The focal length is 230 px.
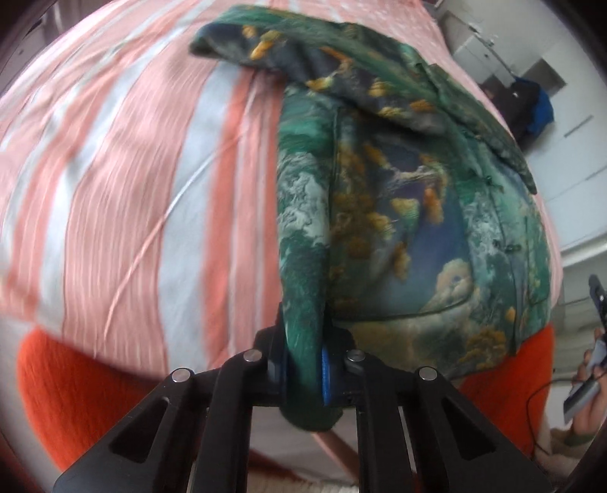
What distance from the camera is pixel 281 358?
76 millimetres

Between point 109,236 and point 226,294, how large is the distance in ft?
0.256

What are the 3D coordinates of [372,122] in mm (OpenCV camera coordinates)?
(61, -110, 170)

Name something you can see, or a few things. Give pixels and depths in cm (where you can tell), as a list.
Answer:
- green patterned jacket (417, 227): 15.3 cm
- orange blanket (76, 386)
- striped bedspread (125, 197): 11.2 cm

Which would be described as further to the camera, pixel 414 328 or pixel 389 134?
pixel 389 134

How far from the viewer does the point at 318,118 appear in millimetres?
140

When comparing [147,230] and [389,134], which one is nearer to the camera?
[147,230]

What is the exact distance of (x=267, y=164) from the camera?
150 mm

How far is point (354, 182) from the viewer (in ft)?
0.458

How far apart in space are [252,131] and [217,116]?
1.19 inches

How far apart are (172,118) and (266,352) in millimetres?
170

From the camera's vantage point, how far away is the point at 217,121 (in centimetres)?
14.5

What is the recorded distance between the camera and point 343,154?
13.9 centimetres

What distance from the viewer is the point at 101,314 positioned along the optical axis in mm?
93

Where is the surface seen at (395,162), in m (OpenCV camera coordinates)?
(0.074, -0.070, 0.163)

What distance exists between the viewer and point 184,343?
0.363ft

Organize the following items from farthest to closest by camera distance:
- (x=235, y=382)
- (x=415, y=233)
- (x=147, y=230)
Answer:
(x=415, y=233) > (x=147, y=230) > (x=235, y=382)

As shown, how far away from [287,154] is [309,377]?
11.6 centimetres
